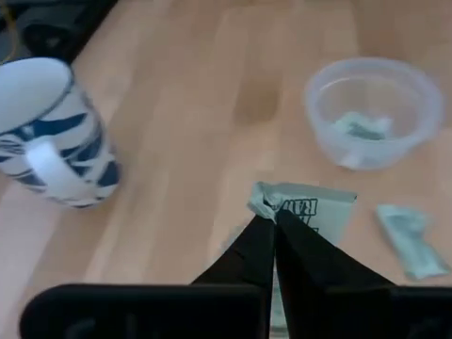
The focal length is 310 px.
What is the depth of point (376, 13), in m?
0.42
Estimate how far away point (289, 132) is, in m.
0.30
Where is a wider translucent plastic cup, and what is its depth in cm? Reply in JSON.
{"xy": [374, 88], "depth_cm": 28.5}
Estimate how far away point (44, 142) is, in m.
0.19
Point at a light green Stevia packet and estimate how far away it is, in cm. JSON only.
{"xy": [404, 221], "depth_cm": 23.0}
